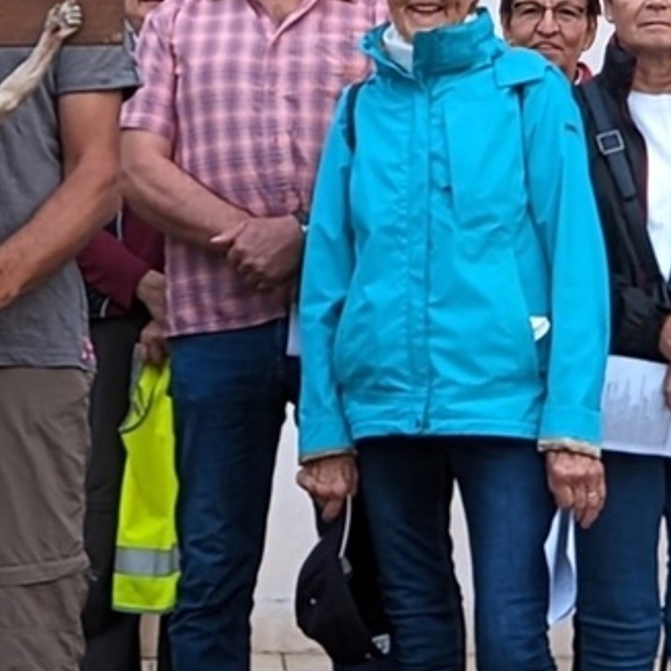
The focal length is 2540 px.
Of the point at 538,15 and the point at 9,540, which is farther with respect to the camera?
the point at 538,15

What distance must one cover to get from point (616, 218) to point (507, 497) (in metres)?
0.68

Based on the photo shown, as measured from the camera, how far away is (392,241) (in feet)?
14.6

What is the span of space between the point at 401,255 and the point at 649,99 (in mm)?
747

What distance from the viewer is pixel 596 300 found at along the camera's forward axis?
4374 mm

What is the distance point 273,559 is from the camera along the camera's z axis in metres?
7.73

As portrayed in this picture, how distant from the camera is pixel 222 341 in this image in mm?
4977

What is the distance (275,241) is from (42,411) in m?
0.73

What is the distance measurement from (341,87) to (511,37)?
58 centimetres

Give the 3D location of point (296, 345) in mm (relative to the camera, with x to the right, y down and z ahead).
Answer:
(-75, 19, 4908)

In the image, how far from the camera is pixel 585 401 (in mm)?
4330

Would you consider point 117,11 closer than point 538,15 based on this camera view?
Yes

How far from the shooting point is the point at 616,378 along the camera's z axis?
184 inches

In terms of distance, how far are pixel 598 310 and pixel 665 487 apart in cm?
55

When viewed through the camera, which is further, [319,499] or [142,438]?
[142,438]

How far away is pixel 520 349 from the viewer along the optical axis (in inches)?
172

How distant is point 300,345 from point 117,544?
796 millimetres

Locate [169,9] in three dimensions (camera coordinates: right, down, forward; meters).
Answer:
(-0.34, -0.66, 5.15)

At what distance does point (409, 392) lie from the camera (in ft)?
14.3

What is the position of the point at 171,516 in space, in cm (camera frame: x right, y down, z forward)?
(-34, 37, 527)

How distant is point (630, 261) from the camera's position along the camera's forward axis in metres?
4.78
